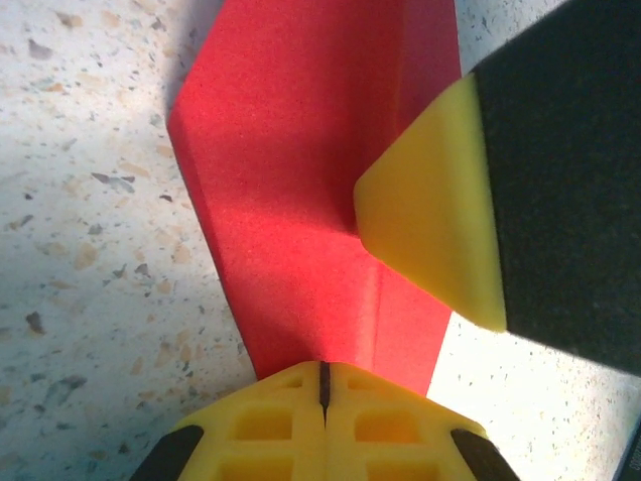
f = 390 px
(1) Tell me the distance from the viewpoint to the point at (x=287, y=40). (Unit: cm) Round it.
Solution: ~9cm
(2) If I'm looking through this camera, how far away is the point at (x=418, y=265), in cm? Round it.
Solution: ~7cm
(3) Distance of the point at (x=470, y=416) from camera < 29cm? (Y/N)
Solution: Y
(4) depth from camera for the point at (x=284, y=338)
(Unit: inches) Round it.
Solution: ~4in
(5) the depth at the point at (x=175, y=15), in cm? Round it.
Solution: ~8cm
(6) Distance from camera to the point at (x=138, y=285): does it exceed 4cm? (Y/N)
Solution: Y
